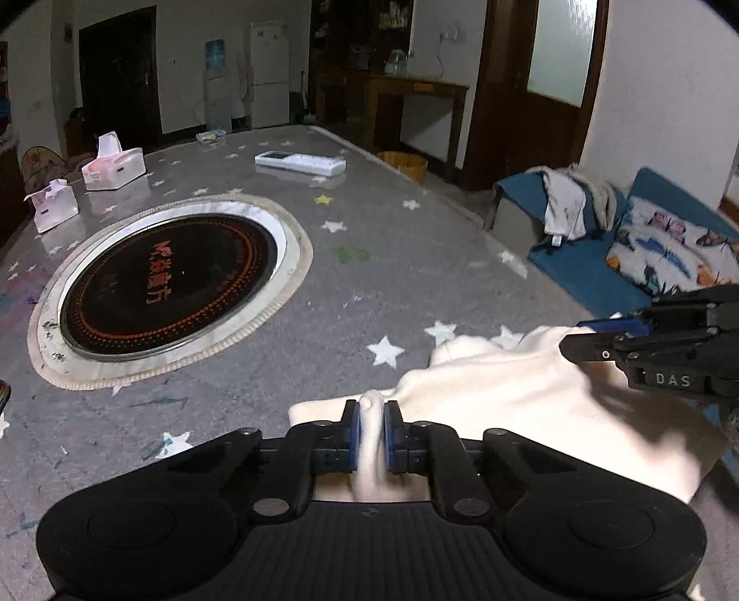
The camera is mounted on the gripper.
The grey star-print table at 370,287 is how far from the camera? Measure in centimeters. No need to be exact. Roughly 28 centimeters from the viewpoint.
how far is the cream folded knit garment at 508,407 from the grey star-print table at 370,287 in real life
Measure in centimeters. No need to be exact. My estimate is 15 centimeters.
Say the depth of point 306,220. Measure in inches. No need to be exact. That's 14 inches.
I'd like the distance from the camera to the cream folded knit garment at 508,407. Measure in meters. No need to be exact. That's 0.17 meters.
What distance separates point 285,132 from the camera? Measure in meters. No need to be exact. About 0.70 meters.
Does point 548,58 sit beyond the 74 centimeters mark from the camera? yep
